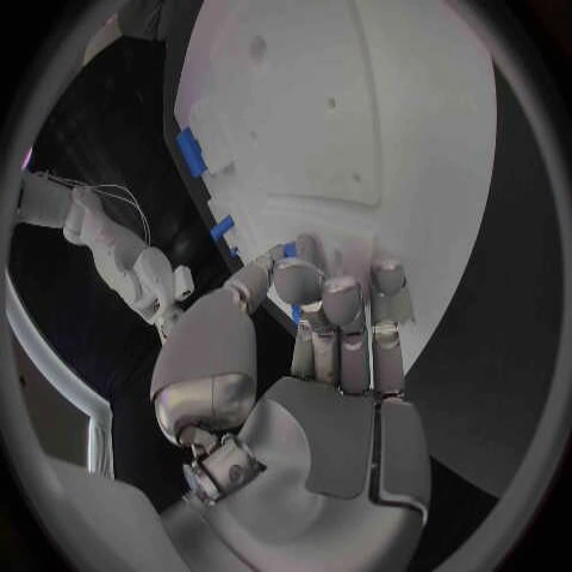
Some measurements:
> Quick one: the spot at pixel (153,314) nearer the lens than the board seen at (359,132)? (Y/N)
N
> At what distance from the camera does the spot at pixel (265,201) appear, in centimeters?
15.9cm
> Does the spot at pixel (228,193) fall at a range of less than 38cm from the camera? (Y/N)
Y
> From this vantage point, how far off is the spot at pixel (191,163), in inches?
7.3in
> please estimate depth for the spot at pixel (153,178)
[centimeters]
57.7cm
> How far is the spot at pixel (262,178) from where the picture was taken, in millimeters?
127mm
